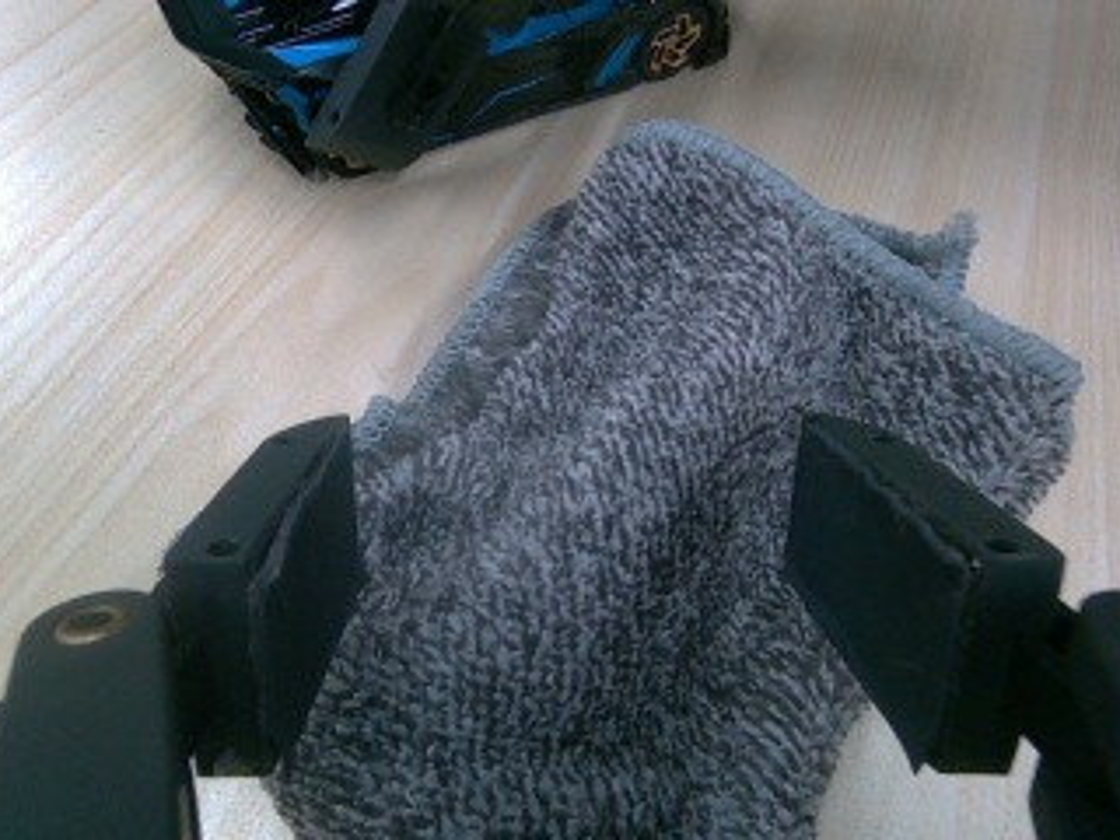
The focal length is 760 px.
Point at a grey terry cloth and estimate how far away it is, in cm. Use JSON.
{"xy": [589, 687], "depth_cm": 8.8}
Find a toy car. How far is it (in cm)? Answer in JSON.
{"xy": [369, 78], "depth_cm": 15.4}
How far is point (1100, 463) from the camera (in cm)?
15.9
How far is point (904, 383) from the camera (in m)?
0.111
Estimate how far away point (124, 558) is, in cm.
13.8
